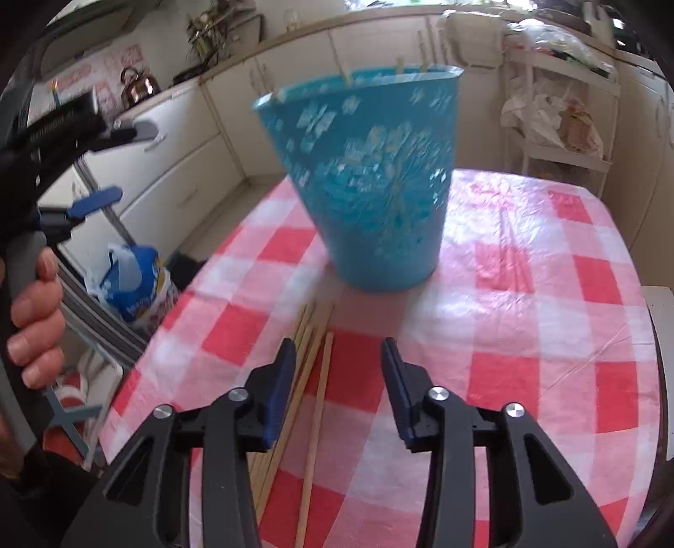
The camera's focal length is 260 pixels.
Question: closest to cam between the teal cup at 371,190 and the loose chopsticks at 318,406?
Answer: teal cup

Question: Say how far pixel 157,143 is from the loose chopsticks at 318,406. In millimetres, please.
Answer: 1298

Question: What's the camera's distance to pixel 332,338 in millimetres?
Answer: 195

Question: Which is farther from the spot the photo was taken from, pixel 222,124 or pixel 151,274?
Answer: pixel 222,124

Question: Pixel 179,309 is how far from the camera in millimetres?
Answer: 254

Question: What's the distance to pixel 157,143 from the camera position in millimetres?
Answer: 852

Question: How far back from the lens is pixel 223,182 in millimetres?
Answer: 1293

